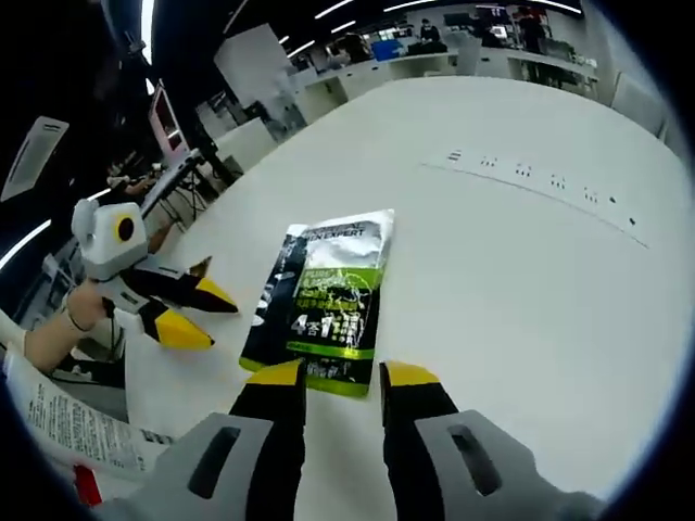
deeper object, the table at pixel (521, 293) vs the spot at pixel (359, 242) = spot at pixel (359, 242)
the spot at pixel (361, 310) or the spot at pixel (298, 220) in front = spot at pixel (361, 310)
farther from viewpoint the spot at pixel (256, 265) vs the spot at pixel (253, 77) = spot at pixel (253, 77)
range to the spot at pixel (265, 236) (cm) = 27.9
